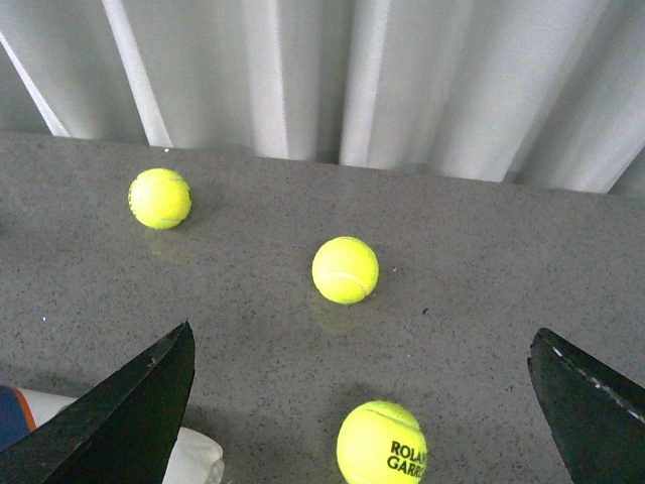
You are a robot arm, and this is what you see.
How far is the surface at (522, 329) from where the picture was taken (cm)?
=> Estimated at 41.3 cm.
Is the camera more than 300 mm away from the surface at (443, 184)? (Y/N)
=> Y.
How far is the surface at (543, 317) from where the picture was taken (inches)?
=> Roughly 16.7 in.
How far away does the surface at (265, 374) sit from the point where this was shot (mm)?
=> It's 370 mm away.
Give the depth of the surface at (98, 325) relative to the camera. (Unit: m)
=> Close to 0.395 m.
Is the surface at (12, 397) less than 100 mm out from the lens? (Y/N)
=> N.
